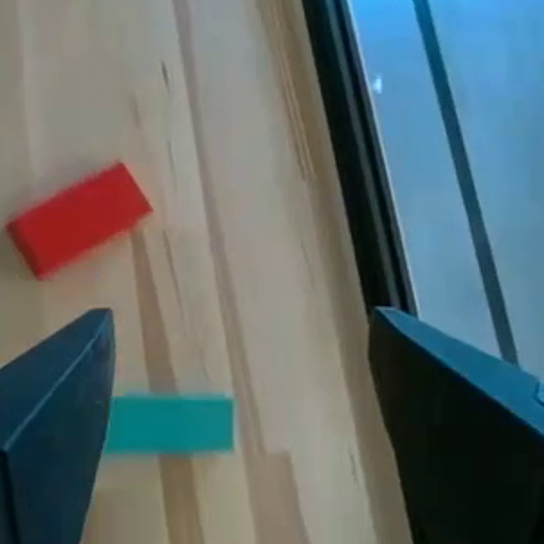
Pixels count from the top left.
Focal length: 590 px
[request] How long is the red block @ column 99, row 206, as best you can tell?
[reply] 0.063 m
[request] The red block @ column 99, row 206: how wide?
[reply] 0.029 m
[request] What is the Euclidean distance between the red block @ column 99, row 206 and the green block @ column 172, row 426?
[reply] 0.104 m
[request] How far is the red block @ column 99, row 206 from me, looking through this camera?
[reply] 0.269 m
